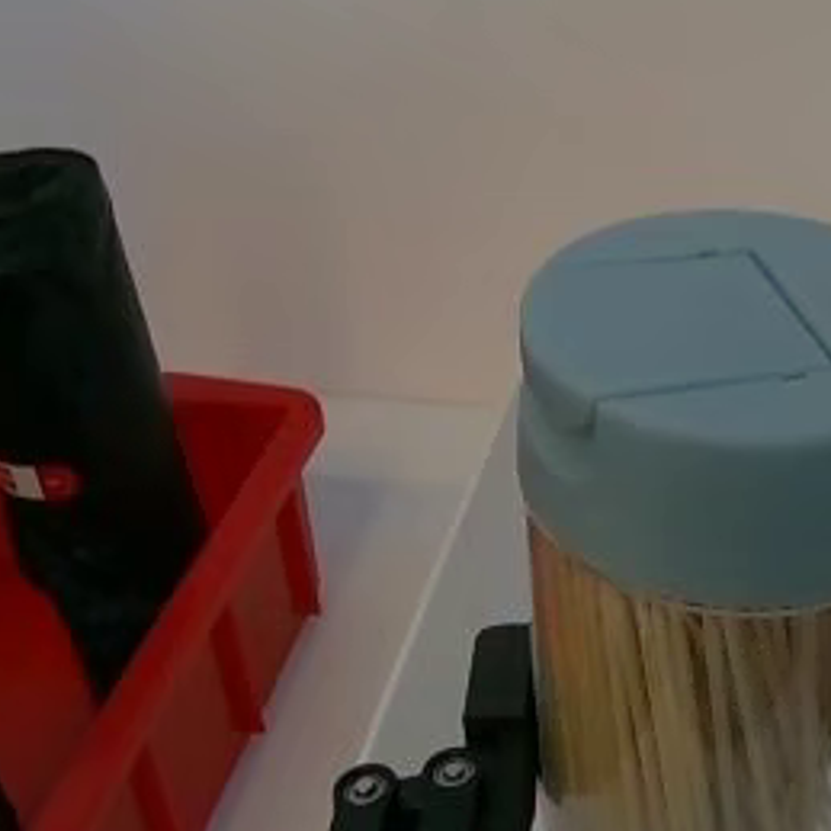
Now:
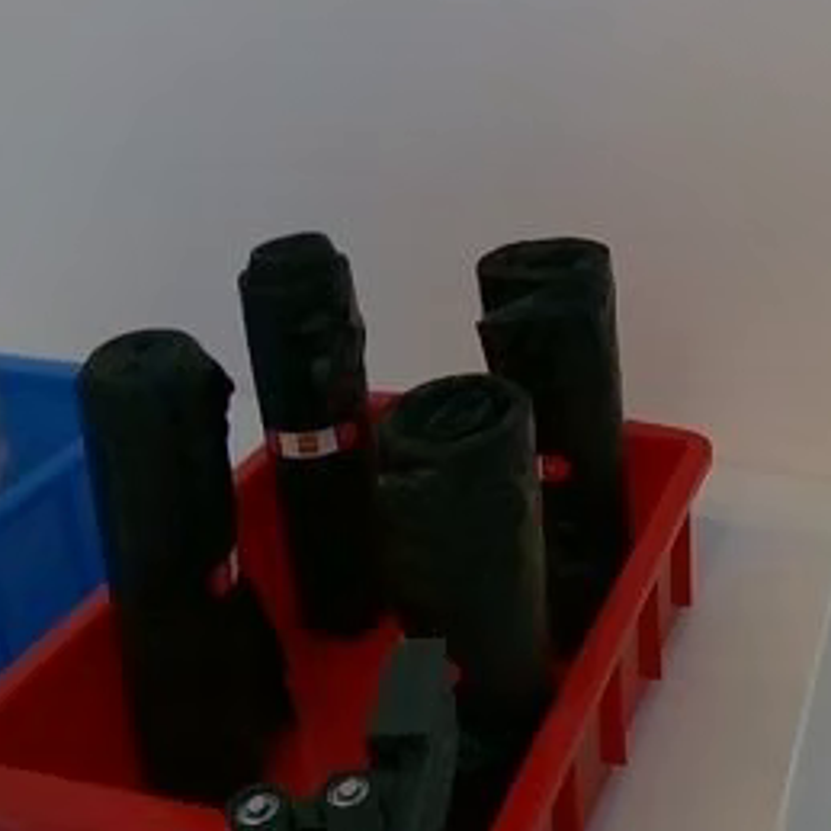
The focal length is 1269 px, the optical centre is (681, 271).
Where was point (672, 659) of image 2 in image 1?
[284, 699]
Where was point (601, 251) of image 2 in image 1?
[87, 167]
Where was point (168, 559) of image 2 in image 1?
out of view
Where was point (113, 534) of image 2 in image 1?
out of view
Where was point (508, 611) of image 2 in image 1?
out of view
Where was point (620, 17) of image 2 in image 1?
out of view
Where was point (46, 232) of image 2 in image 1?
out of view
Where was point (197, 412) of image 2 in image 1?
out of view
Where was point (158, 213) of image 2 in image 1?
out of view
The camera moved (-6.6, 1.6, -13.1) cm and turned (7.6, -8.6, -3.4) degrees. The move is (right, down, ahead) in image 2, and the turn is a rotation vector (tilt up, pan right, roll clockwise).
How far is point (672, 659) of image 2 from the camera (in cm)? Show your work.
Match in image 1: (284, 699)
Lens distortion: small
Corrected for the turn = (284, 699) rotated by (-7.6, 8.6, 3.4) degrees = (440, 857)
Parallax in x = 440 - 672 = -232 px
Pixels from centre = 440 - 681 = -241 px
Depth = (focal length * move right - pixels from centre * move ahead) / parallax = (1269 * (-6.6) - (-241) * (-13.1)) / (-232) = (-8375.4 - 3157.1) / (-232) = -11532.5 / (-232) = 49.7 cm
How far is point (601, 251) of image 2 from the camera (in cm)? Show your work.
Match in image 1: (87, 167)
Lens distortion: small
Corrected for the turn = (87, 167) rotated by (-7.6, 8.6, 3.4) degrees = (309, 309)
Parallax in x = 309 - 601 = -292 px
Pixels from centre = 309 - 681 = -372 px
Depth = (focal length * move right - pixels from centre * move ahead) / parallax = (1269 * (-6.6) - (-372) * (-13.1)) / (-292) = (-8375.4 - 4873.2) / (-292) = -13248.6 / (-292) = 45.4 cm
